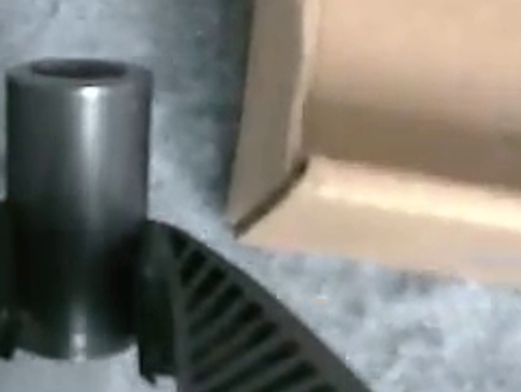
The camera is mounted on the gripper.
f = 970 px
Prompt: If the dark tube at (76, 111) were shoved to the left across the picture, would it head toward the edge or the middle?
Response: The edge

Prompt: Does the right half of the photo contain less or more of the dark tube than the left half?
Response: Less

